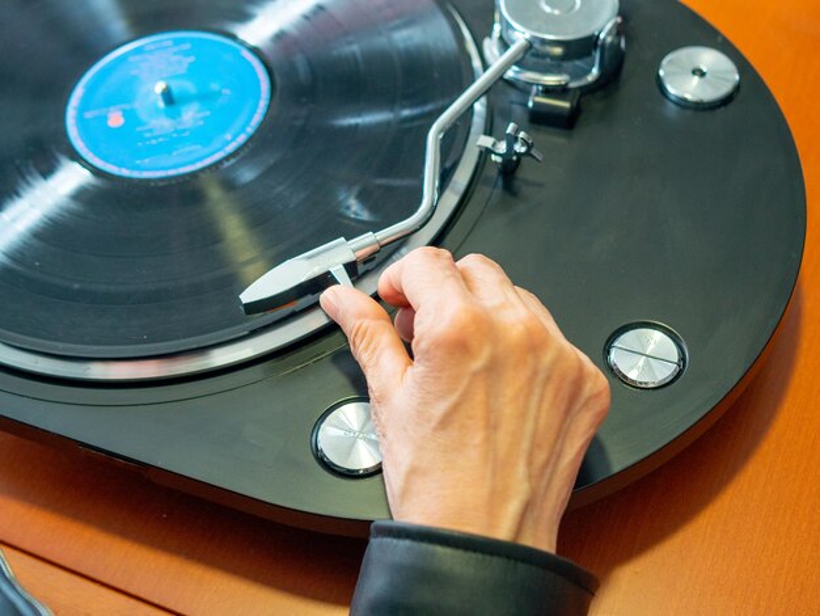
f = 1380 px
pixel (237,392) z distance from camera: 21.7 inches
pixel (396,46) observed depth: 25.8 inches
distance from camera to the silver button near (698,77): 24.8 inches
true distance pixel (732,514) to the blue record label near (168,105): 13.1 inches
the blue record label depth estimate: 26.7 inches
